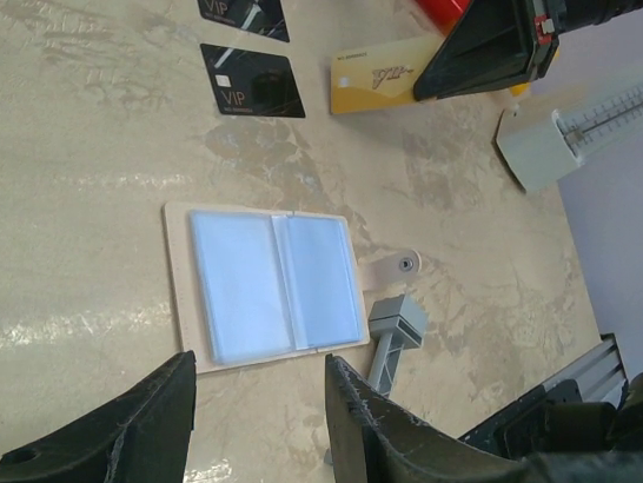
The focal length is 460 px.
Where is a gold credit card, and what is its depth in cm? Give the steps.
Pixel: (375, 77)
Opposite edges: (381, 45), (393, 106)
Apparent size = sqrt((393 - 381)**2 + (106 - 45)**2) = 62 px
Actual size ~ 5.2 cm
Distance from the camera = focal length * actual size / apparent size = 460 * 5.2 / 62 = 38.6 cm
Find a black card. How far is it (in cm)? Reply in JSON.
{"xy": [251, 83], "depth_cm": 34.1}
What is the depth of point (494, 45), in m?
0.33
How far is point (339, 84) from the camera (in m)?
0.38
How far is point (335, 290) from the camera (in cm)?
34.0
